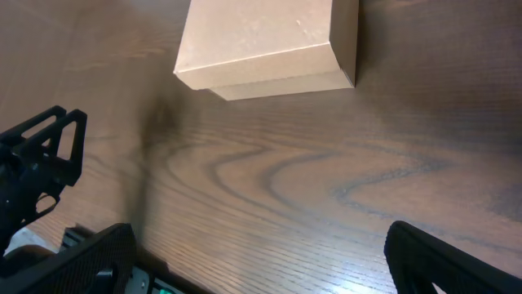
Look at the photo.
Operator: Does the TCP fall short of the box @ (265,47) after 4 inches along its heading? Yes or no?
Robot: yes
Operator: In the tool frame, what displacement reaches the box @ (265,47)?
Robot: 0.2 inches to the right / 2.0 inches up / 7.9 inches forward
